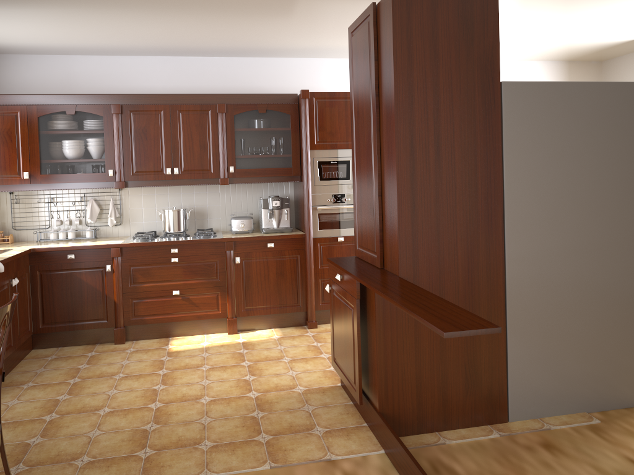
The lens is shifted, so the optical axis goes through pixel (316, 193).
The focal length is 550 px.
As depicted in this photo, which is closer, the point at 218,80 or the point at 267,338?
the point at 267,338

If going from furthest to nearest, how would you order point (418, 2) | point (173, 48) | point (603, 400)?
point (173, 48), point (603, 400), point (418, 2)

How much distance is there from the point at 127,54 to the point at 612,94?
3.87 meters

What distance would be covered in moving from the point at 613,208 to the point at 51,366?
3.81 m

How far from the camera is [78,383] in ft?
11.7

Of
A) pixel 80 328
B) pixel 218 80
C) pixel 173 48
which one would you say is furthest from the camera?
pixel 218 80

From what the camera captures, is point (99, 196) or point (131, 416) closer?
point (131, 416)

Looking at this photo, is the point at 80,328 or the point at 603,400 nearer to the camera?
the point at 603,400

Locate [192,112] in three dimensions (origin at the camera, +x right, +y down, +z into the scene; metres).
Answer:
(-1.05, -0.68, 4.63)

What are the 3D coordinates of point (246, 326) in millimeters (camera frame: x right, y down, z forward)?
(-599, 1135, 4663)

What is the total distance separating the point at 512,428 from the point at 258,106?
3.14 metres

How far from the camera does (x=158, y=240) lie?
448cm

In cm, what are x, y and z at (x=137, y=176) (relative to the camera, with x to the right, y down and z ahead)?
(-149, -14, 454)

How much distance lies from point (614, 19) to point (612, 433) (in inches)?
122

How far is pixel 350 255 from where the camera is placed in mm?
4808

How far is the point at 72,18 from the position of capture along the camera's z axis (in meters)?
3.78

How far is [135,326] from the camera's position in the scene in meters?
4.48

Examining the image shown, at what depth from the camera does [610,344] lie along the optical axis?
9.61 feet

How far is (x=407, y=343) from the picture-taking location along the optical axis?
2.69 m

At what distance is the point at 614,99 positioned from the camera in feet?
9.51

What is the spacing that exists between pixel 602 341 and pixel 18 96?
445 cm

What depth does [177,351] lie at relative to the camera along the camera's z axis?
13.7 ft

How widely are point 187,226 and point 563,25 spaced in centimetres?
352
